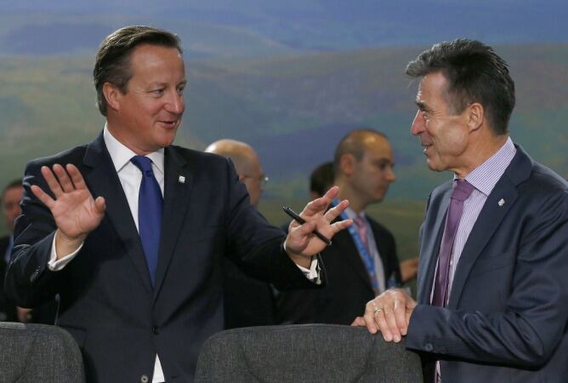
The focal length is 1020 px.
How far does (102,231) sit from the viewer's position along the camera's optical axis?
2.71 m

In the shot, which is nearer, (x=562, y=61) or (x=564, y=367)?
(x=564, y=367)

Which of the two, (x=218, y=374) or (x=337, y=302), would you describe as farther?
(x=337, y=302)

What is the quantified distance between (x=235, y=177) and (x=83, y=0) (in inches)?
156

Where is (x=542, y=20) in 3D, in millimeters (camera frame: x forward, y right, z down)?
(6508, 1660, -1098)

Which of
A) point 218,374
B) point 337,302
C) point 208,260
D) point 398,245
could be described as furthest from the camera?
point 398,245

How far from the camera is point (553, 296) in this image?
241cm

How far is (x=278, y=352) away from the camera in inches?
91.0

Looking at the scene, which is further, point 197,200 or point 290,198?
point 290,198

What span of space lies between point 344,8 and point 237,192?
3818mm

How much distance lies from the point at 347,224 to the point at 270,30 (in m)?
4.26

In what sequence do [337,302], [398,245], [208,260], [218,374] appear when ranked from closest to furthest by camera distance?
[218,374]
[208,260]
[337,302]
[398,245]

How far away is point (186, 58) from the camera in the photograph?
21.6 feet

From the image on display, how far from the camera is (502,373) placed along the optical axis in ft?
8.24

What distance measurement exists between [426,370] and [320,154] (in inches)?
153

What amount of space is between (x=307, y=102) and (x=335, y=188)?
4145mm

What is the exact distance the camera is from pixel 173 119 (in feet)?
9.28

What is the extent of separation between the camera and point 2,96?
650 centimetres

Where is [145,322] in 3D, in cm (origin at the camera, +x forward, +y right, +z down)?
(267, -36, 35)

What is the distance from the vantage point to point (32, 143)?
21.2 feet

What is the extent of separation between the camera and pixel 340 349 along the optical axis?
7.64 ft

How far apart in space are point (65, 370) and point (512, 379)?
108cm

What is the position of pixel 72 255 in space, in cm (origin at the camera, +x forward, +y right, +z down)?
(251, -52, 16)
